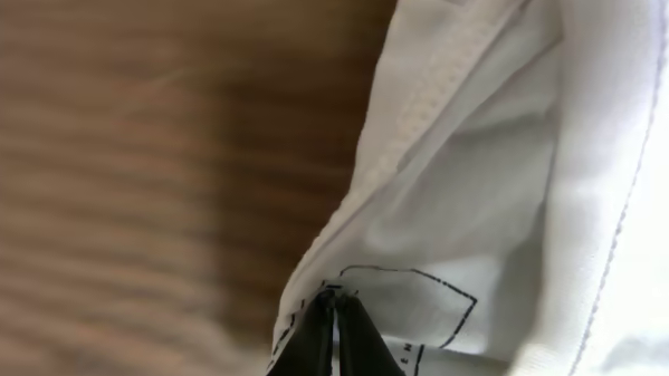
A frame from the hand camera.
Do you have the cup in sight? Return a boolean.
false

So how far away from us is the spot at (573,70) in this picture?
around 75 mm

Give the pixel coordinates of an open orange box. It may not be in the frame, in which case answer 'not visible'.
not visible

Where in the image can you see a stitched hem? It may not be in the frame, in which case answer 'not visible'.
(416,109)

